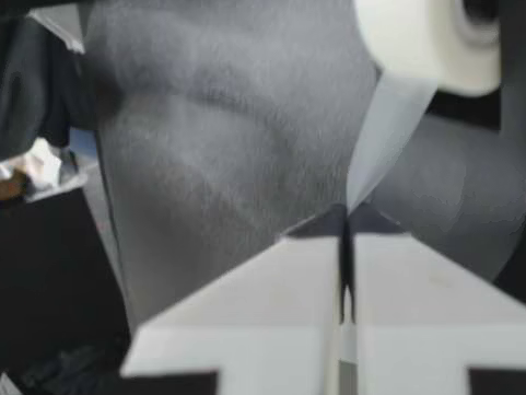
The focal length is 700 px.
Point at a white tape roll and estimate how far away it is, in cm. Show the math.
Pixel: (420, 34)
Endpoints: (359, 25), (495, 25)
Apparent size = 495 - 359 = 136 px
Actual size ≈ 3.0 cm
Depth = focal length * actual size / apparent size = 700 * 3.0 / 136 = 15.4 cm
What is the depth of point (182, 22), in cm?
31.0
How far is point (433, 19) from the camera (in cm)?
14.2
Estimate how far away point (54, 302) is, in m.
2.939
